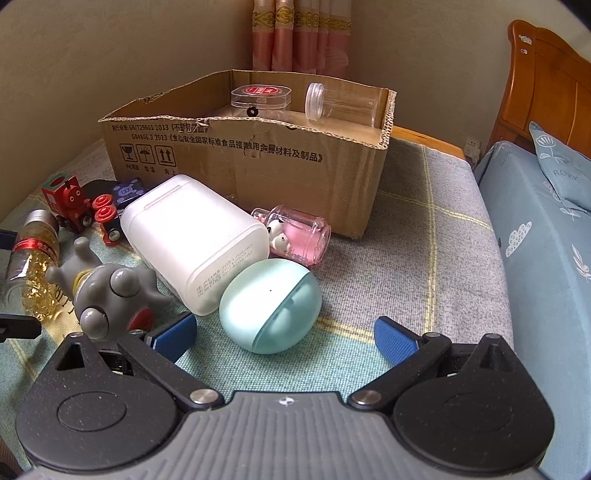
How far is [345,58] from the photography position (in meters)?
0.845

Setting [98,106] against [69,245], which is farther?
[98,106]

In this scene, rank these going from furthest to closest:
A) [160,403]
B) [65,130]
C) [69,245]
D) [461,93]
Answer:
[461,93] → [65,130] → [69,245] → [160,403]

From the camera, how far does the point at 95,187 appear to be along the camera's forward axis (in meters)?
0.233

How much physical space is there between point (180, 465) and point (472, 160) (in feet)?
4.873

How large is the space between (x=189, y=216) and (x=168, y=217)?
1.4cm

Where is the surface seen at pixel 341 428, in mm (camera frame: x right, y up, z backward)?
(11, -35, -47)

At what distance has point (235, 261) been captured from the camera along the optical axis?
0.145m

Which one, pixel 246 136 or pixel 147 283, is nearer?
pixel 147 283

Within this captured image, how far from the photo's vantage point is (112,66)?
1.031 ft

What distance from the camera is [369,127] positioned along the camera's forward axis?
1.106 ft

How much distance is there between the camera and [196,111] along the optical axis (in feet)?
1.072

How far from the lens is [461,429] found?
0.127 ft

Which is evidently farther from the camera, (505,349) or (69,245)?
(69,245)

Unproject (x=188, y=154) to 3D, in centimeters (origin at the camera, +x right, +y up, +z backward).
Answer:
(-7.4, 7.5, -19.1)

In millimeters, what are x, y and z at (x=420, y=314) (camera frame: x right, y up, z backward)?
(86, -39, -158)

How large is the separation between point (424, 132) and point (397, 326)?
4.452 feet

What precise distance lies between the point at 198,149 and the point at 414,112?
128.4cm

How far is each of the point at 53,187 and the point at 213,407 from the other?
0.246 m

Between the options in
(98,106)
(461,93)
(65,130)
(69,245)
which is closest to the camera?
(69,245)

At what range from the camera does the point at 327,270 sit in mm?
182

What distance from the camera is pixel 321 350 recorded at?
0.471ft

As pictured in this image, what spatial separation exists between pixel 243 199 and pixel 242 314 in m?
0.100
